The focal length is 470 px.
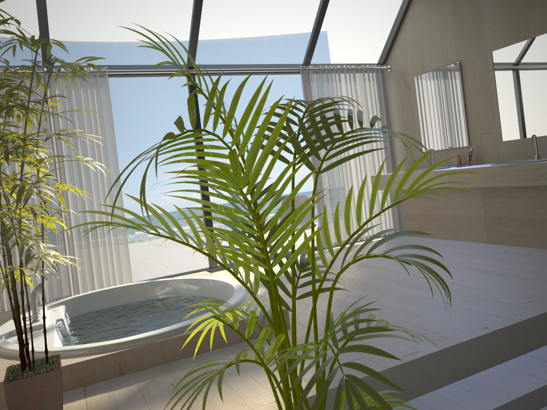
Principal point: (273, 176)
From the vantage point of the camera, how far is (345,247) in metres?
5.39

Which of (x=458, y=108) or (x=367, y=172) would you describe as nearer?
(x=458, y=108)

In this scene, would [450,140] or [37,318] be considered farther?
[450,140]

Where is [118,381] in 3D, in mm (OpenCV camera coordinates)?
(-763, 1010, 2326)

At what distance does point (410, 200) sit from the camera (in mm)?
5569

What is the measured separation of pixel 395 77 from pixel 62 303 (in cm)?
436

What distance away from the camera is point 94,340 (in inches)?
117

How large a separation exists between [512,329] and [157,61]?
14.1 metres

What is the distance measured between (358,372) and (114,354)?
1.21 m

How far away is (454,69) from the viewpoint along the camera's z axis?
491cm

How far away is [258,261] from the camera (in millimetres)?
1056

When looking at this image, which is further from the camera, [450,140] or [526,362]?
[450,140]

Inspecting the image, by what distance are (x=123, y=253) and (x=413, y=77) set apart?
3.72m

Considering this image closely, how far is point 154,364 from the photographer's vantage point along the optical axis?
2.47 metres

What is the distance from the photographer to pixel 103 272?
14.3ft

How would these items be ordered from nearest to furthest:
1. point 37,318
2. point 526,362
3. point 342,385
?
point 342,385
point 526,362
point 37,318

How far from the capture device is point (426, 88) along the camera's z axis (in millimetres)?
5295

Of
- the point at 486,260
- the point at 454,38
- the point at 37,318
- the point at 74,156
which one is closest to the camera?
the point at 37,318

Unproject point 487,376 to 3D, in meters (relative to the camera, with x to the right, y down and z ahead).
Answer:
(1.04, 0.97, 2.30)

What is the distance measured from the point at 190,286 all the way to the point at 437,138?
10.3 feet

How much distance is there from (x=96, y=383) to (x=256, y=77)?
14.0 meters

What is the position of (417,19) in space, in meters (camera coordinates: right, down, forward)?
(1.62, -1.78, 5.34)

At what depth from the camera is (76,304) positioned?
3.68 meters
